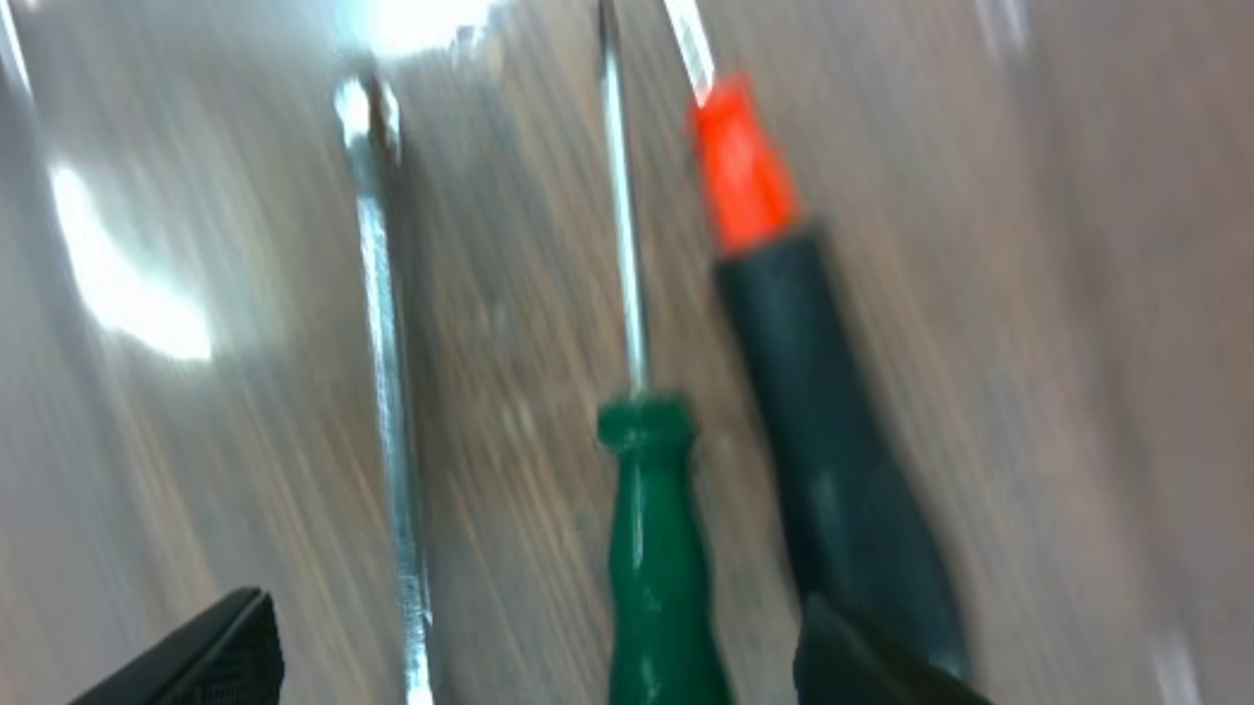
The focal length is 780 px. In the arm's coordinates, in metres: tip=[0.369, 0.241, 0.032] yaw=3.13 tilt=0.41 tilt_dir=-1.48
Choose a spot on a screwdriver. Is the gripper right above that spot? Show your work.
Screwdriver: at (672, 699)
Spot straight below the gripper: (550, 542)
Offset right in the picture ≈ 0.019 m
Offset up in the picture ≈ -0.016 m
Picture right, in the arm's axes = (cos(yaw), sin(yaw)) = (cos(3.13), sin(3.13)) = (-1.000, 0.012)
Picture up, in the arm's axes = (-sin(yaw), cos(yaw)) = (-0.012, -1.000)
Move = offset right × picture right + offset up × picture up = 0.019 × (-1.000, 0.012) + (-0.016) × (-0.012, -1.000) = (-0.019, 0.016) m
Target = tip + move = (0.369, 0.241) + (-0.019, 0.016) = (0.350, 0.257) m
Distance to move = √((-0.019)² + 0.016²) = 0.025 m
Lined up (within 0.02 m)? 0.025 ≥ 0.02, so no
